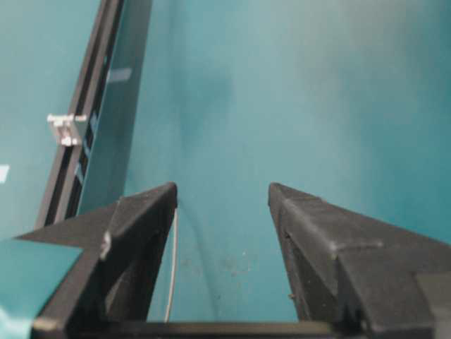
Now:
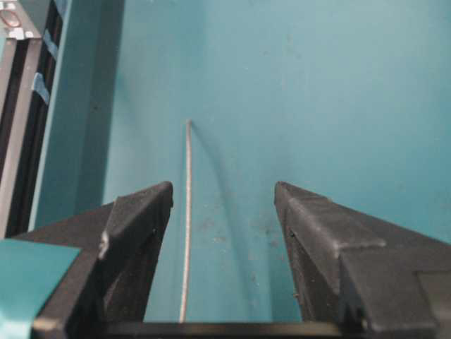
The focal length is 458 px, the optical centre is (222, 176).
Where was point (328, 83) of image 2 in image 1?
[270, 172]
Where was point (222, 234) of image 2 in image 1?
[198, 268]
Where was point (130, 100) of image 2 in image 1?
[136, 186]
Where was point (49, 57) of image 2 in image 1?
[84, 157]
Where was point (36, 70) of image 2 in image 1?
[78, 163]
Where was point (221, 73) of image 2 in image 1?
[198, 167]
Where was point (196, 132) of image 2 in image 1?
[181, 204]
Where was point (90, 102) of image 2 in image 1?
[109, 187]
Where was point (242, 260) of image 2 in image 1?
[211, 285]
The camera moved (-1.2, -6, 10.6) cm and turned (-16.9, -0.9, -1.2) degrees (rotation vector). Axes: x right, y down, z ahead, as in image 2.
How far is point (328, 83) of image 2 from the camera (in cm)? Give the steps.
Same point in image 1: (270, 172)
Lens distortion: small
With the camera's turn undone = (270, 172) rotated by (16.9, 0.9, 1.2) degrees = (281, 34)
Shift in y = 34 - 83 = -49 px
Pixels from centre = 34 - 176 = -142 px
Depth = (focal length * move down - pixels from centre * move ahead) / shift = (458 * (-6) - (-142) * 10.6) / (-49) = (-2748 - (-1505.2)) / (-49) = -1242.8 / (-49) = 25.4 cm
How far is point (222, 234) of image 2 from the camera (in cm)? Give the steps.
Same point in image 1: (198, 268)
Lens distortion: small
With the camera's turn undone = (198, 268) rotated by (16.9, 0.9, 1.2) degrees = (205, 131)
Shift in y = 131 - 234 = -103 px
Pixels from centre = 131 - 176 = -45 px
Depth = (focal length * move down - pixels from centre * move ahead) / shift = (458 * (-6) - (-45) * 10.6) / (-103) = (-2748 - (-477)) / (-103) = -2271 / (-103) = 22.0 cm
